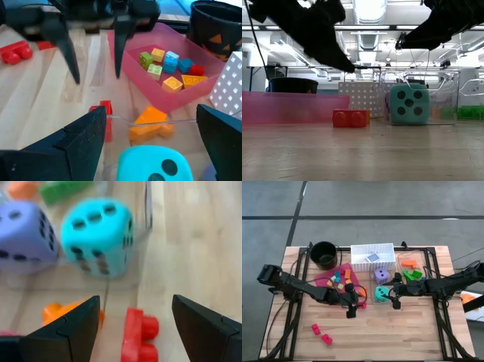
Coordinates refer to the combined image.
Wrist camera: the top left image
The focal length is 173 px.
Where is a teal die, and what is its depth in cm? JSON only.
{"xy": [153, 162], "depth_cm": 18.4}
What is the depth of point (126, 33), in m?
0.225
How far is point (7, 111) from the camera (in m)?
0.303
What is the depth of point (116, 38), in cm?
22.5
